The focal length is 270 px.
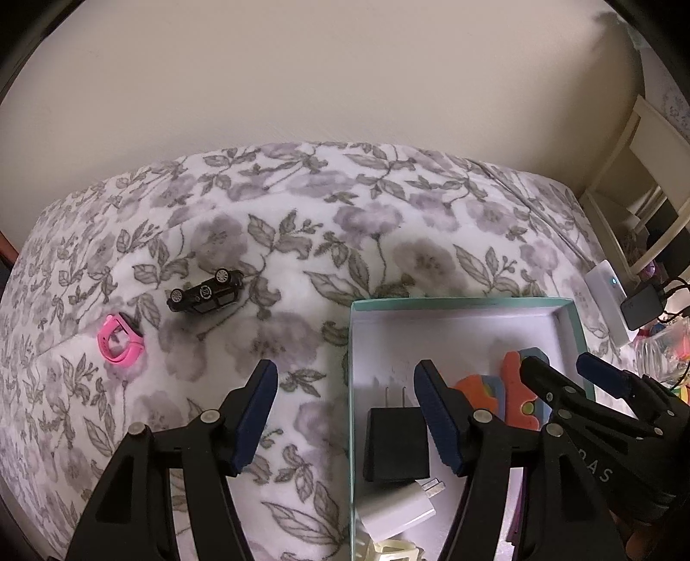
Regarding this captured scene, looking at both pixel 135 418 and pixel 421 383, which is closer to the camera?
pixel 421 383

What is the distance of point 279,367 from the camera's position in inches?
7.77

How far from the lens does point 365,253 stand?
246mm

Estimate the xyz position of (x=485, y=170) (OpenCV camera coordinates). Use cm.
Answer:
(21.2, -18.9, 32.4)

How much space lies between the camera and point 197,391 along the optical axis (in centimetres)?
18.4

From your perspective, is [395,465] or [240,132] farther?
[240,132]

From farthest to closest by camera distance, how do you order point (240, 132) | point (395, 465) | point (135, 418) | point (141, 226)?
point (240, 132), point (141, 226), point (135, 418), point (395, 465)

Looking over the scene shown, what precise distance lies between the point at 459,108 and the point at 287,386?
0.41 m

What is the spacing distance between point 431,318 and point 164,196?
1.216 ft

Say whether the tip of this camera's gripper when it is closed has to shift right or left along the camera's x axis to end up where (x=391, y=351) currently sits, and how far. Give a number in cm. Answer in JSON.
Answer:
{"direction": "right", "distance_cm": 3.8}

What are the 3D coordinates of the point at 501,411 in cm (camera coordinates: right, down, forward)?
(12.0, 8.7, 16.2)

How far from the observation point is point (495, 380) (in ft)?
0.56

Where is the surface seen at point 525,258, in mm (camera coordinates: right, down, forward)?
(211, -44, 253)

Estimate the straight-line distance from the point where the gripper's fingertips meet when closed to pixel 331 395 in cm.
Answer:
7.1

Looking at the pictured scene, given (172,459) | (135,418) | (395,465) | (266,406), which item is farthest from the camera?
(135,418)

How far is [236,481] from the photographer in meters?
0.15

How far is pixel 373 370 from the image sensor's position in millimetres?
196

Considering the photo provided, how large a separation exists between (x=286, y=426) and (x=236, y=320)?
0.10 metres

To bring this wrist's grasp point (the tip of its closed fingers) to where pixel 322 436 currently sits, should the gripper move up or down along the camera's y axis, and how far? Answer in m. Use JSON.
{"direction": "down", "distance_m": 0.068}

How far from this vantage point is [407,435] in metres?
0.15

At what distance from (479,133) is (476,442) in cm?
42.4

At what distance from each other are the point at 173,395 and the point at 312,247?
187 millimetres

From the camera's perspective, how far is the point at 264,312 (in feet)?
0.71

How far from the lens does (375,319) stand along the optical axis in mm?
212

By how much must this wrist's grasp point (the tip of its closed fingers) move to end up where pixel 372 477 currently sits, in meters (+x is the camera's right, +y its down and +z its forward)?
(0.018, 0.077, 0.005)

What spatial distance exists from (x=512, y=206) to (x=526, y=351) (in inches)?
8.63

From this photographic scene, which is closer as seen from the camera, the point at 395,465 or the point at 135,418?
the point at 395,465
